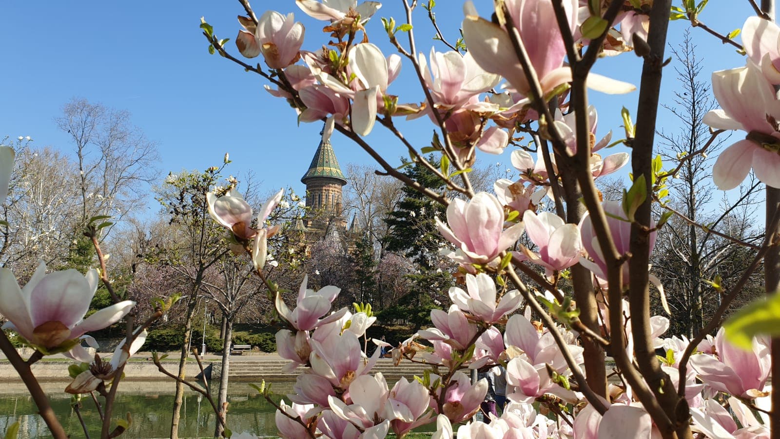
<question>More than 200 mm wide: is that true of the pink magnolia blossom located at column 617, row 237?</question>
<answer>No</answer>
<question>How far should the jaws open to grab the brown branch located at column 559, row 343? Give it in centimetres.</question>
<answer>Around 1.1 cm</answer>
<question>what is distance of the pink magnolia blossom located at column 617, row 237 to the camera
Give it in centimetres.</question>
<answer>Around 83.8 cm</answer>
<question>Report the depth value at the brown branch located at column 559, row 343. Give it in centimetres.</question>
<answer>Around 88.2 cm</answer>
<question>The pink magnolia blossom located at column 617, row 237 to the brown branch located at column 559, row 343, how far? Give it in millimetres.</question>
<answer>Around 164 mm</answer>
